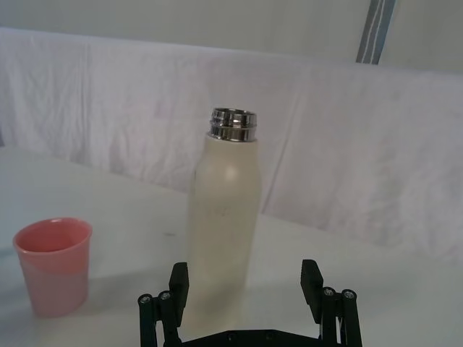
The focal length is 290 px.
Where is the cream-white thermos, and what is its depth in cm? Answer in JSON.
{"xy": [226, 217], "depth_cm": 23.7}
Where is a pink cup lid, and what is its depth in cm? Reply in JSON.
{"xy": [55, 266], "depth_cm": 26.4}
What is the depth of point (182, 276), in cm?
15.8
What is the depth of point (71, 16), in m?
0.928
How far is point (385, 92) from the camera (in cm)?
50.1
